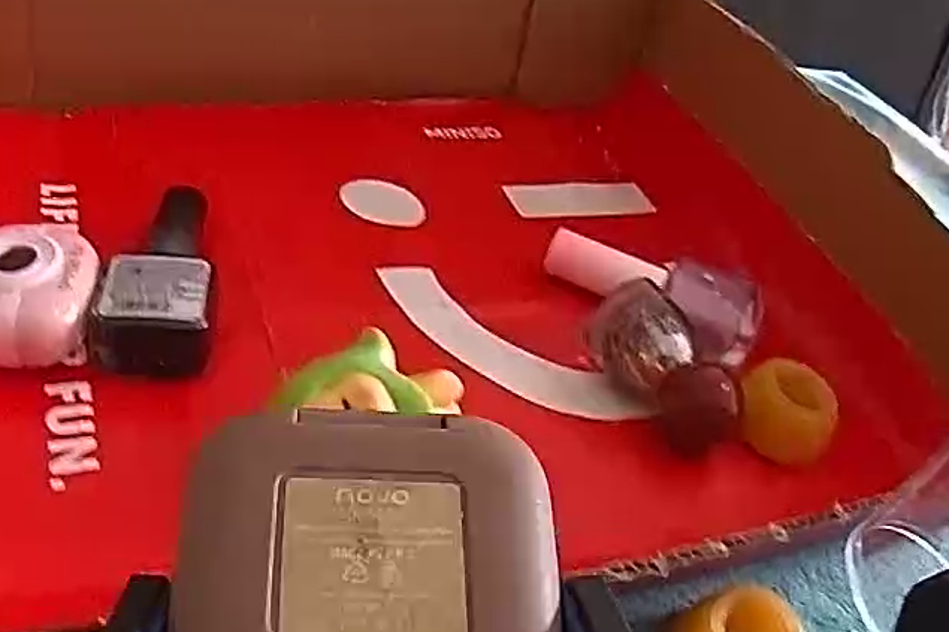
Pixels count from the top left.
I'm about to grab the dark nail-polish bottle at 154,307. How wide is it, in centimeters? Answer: 3.3 centimeters
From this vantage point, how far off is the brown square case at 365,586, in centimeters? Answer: 10.8 centimeters
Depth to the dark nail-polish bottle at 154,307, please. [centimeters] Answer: 25.1 centimeters
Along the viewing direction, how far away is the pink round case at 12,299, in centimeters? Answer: 24.1 centimeters
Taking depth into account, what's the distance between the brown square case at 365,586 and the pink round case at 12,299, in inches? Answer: 6.7 inches
